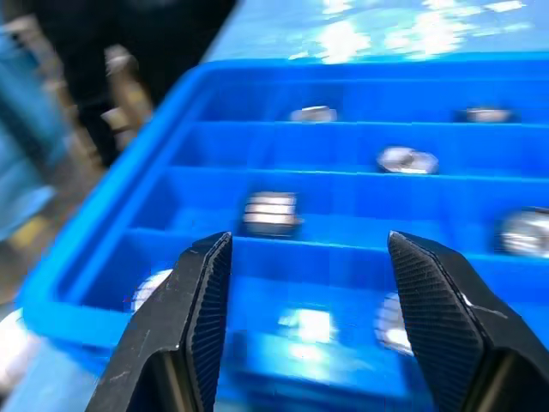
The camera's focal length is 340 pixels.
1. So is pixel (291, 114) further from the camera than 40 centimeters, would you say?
nope
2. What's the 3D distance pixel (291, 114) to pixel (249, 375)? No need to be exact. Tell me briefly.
20 centimeters or so.
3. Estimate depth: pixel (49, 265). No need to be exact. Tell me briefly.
Roughly 14 centimeters.
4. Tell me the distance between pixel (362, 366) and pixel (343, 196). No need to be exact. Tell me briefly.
approx 11 centimeters
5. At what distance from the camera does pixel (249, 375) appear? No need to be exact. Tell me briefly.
About 10 centimeters from the camera.
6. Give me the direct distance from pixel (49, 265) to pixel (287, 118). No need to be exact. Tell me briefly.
Around 19 centimeters, point to point.
